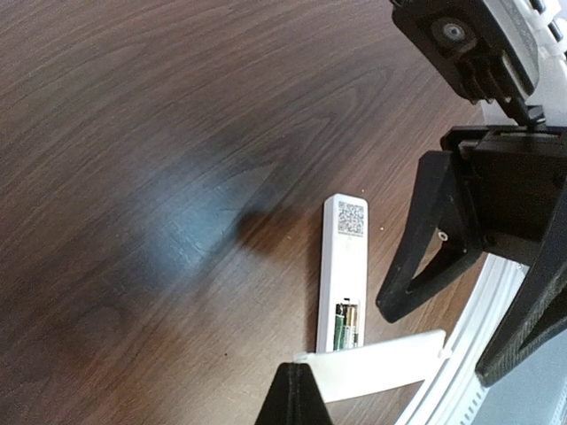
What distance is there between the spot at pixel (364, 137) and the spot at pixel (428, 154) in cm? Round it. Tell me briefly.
Somewhere around 18 cm.

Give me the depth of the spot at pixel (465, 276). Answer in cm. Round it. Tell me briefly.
About 32 cm from the camera.

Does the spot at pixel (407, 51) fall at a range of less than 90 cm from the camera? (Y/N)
Y.

